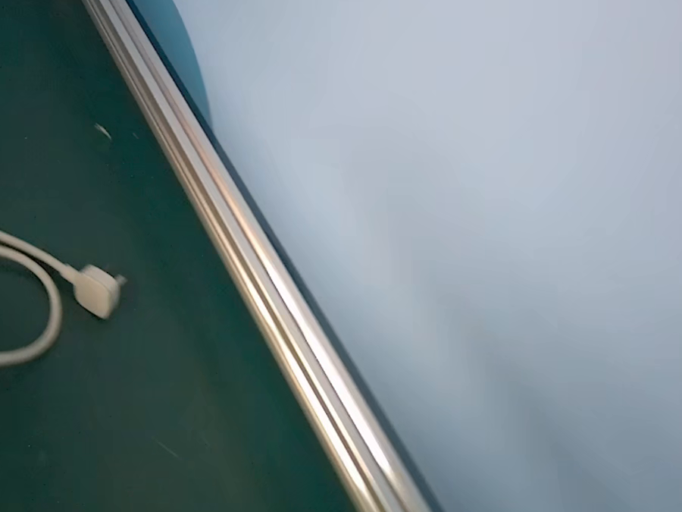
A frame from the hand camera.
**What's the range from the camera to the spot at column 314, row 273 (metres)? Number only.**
0.446

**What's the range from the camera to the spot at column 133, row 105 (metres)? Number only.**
0.570

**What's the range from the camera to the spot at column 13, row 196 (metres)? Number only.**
0.415

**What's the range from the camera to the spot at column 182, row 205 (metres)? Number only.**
0.521

